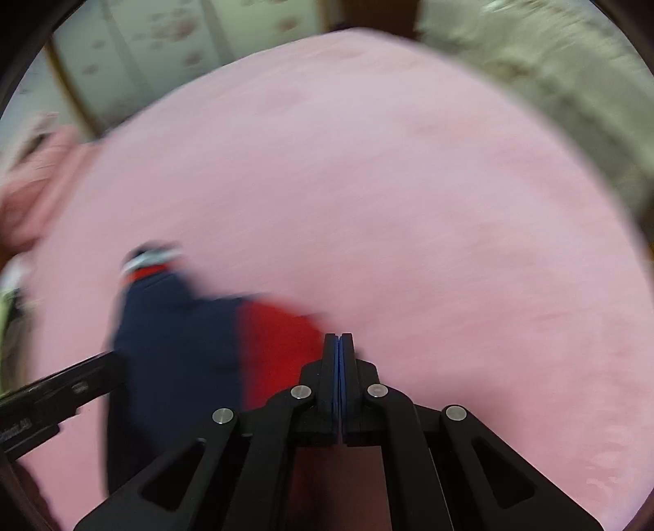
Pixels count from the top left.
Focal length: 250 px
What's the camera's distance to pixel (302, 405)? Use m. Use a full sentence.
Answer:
Pixel (302, 405) appears at a camera distance of 0.073 metres.
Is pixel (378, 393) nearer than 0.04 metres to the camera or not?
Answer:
No
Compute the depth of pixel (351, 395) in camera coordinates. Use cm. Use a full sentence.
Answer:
In this image, the depth of pixel (351, 395) is roughly 7.9 centimetres.
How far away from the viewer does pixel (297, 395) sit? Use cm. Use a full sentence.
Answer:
Pixel (297, 395) appears at a camera distance of 7.7 centimetres.
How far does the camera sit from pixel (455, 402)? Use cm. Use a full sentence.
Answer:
From where the picture was taken, pixel (455, 402) is about 16.4 centimetres away.
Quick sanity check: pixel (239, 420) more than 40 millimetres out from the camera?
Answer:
Yes
